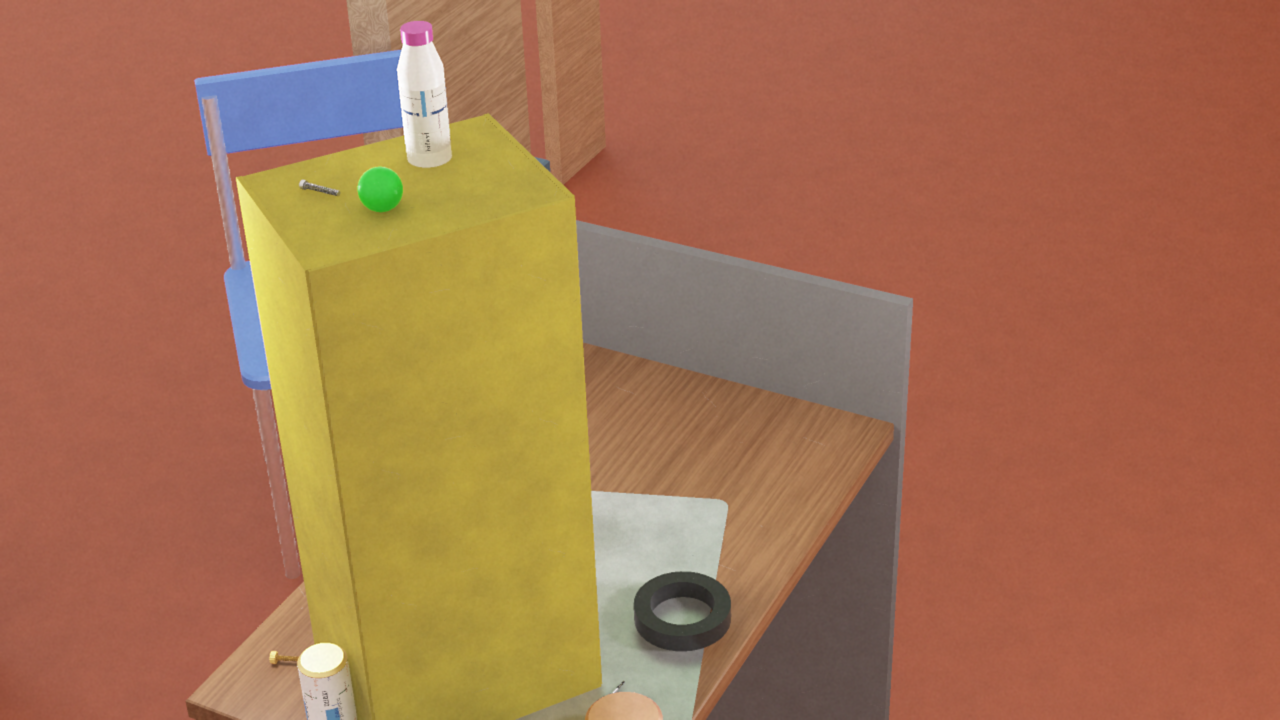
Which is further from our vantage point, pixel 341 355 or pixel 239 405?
pixel 239 405

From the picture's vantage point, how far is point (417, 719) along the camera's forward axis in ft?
6.78

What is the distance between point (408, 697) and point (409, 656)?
56 millimetres

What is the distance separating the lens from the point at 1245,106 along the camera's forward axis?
509.3 cm

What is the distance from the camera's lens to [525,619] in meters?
2.07

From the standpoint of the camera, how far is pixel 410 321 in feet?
5.92

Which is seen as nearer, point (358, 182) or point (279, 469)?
point (358, 182)

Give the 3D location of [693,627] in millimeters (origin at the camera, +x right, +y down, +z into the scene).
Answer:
(62, 311, 2220)

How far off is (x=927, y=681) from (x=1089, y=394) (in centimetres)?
96.0

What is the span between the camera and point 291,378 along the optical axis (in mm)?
1915

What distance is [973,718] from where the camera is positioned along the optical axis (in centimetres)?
324.1

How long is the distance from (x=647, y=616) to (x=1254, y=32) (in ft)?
12.74

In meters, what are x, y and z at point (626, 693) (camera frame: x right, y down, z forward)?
(-0.015, 0.369, 2.117)

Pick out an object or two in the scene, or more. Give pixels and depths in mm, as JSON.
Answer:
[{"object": "ball", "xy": [380, 189], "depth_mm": 1786}]

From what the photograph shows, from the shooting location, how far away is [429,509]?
193.0cm

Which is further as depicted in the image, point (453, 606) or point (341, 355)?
point (453, 606)

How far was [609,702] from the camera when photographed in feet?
6.91

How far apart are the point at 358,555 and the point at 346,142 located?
10.811ft
